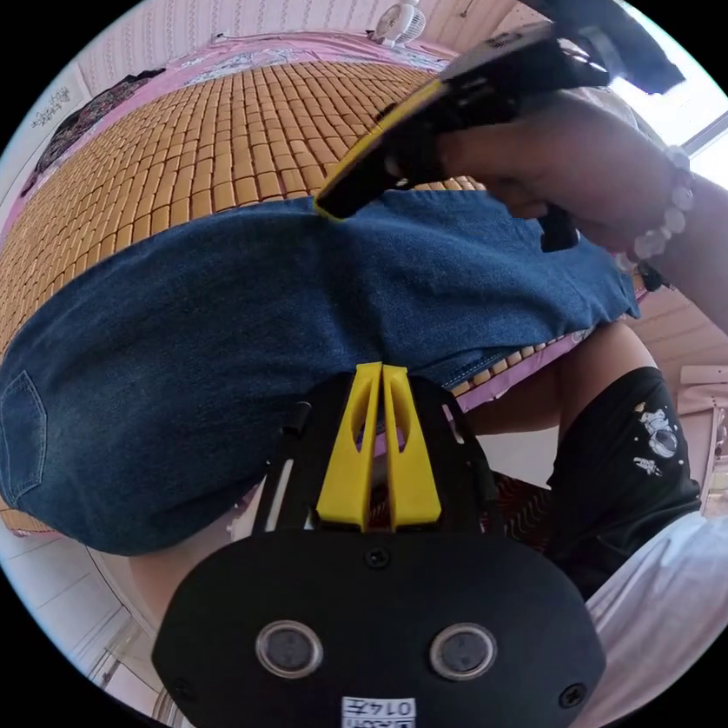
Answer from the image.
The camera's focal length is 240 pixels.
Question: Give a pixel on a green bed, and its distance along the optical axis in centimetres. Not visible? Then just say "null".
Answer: null

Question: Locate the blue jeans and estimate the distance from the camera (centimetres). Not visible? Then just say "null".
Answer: x=228, y=331, 14.4 cm

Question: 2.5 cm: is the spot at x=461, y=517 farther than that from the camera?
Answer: yes

